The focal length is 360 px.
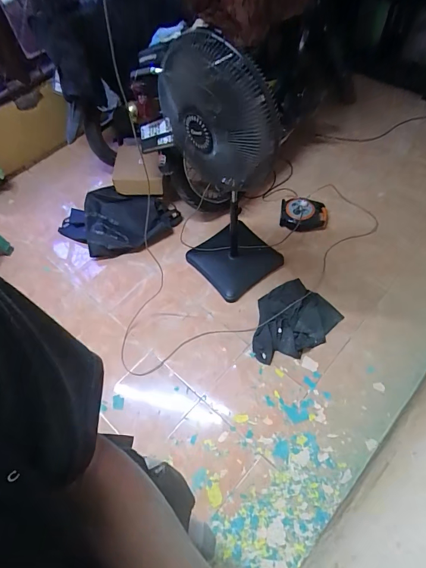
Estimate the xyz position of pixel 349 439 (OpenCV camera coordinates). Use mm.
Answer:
(502, 570, 1305)

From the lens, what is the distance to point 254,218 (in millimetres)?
1940

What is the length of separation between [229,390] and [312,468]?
400 mm

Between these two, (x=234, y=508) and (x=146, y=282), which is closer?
(x=234, y=508)

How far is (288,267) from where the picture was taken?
1.680m

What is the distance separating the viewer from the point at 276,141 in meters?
2.048

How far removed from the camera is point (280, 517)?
118.7 cm

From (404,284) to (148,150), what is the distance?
131.5 cm

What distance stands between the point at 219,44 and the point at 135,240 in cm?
108.3

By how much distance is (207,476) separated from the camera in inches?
50.26

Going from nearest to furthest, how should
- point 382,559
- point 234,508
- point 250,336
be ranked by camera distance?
point 382,559, point 234,508, point 250,336

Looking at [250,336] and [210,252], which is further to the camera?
[210,252]

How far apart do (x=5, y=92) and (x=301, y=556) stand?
89.69 inches

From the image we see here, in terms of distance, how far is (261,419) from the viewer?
1.364 meters

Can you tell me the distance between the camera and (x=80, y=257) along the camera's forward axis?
8.555 feet

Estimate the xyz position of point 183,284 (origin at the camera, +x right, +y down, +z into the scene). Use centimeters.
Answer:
(-13.8, 0.1, 166.5)

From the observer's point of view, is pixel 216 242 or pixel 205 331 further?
pixel 216 242

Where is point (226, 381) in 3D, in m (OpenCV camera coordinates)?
(0.055, 0.397, 1.448)

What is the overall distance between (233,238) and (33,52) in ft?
4.053

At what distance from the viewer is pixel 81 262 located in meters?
2.615

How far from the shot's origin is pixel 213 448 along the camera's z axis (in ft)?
4.341

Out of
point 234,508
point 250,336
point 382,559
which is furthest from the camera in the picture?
point 250,336

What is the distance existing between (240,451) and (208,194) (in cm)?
127.8
